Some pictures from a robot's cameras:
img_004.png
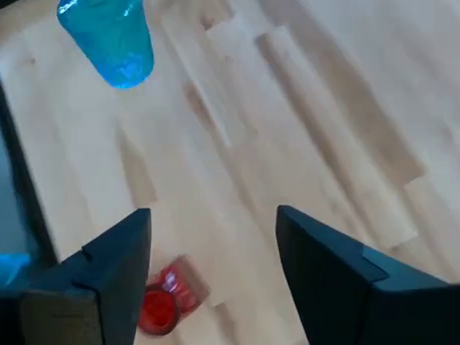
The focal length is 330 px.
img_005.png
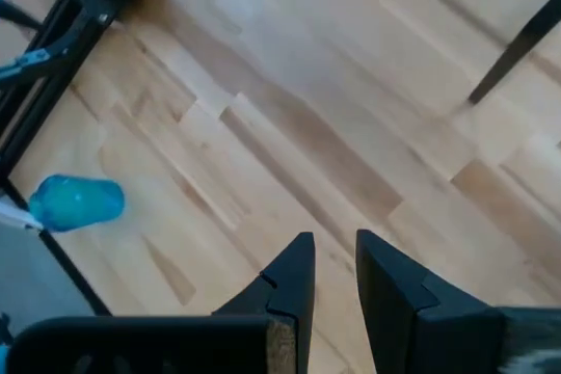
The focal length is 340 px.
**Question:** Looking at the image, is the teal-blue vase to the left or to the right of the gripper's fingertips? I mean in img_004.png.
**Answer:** left

